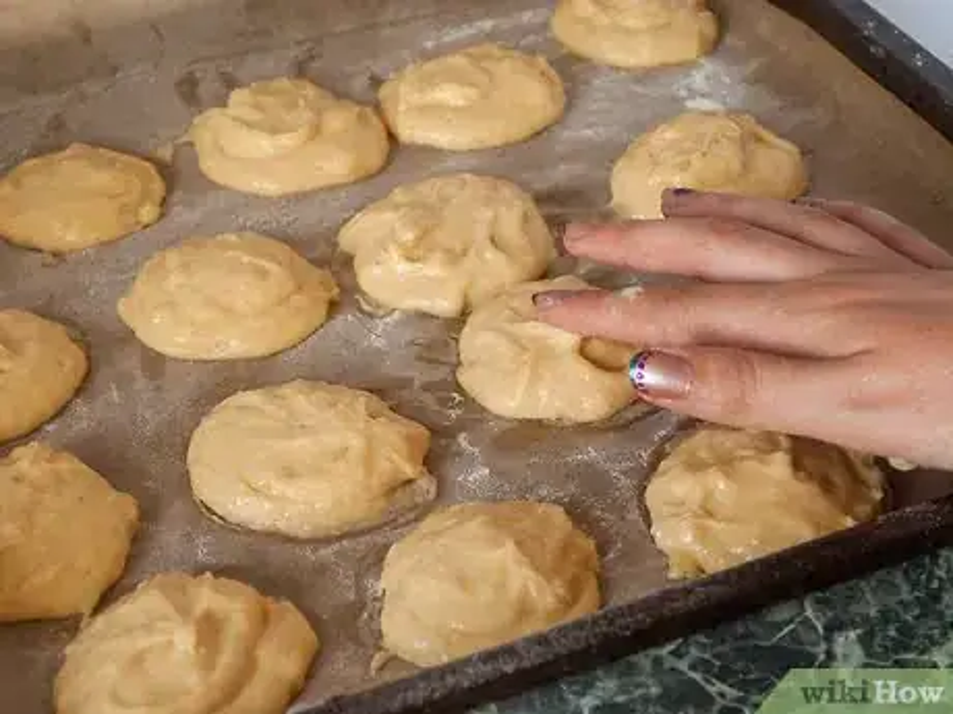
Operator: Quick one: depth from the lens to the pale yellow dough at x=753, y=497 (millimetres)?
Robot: 512 millimetres
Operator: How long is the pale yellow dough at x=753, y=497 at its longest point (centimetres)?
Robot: 6 centimetres
